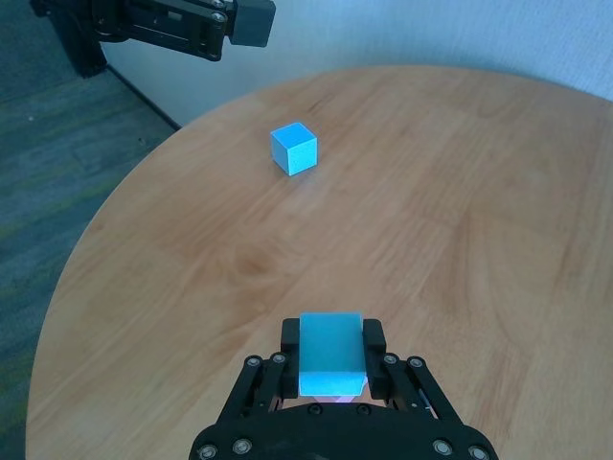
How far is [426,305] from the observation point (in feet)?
0.83

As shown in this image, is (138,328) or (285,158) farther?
(285,158)

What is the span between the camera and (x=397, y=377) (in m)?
0.13

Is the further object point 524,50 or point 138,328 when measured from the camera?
point 524,50

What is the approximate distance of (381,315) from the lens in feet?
0.82

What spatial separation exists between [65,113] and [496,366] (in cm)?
225.4

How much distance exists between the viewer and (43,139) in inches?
69.53

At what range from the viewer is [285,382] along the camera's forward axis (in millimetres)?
139

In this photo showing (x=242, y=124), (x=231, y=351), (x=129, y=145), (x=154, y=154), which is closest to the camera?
(x=231, y=351)

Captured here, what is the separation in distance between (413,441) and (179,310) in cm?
19.6

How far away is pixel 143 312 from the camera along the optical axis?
25.4cm

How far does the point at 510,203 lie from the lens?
1.027 ft

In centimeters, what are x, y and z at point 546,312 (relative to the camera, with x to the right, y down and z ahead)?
(15.8, 5.3, 24.7)

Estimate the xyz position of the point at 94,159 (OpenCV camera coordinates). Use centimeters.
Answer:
(-94.0, -32.2, 166.2)

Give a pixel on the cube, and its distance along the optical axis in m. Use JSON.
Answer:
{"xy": [329, 351], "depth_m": 0.162}

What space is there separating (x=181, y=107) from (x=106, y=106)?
69.0 centimetres

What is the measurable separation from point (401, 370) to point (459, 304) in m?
0.13

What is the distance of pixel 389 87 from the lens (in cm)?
43.9
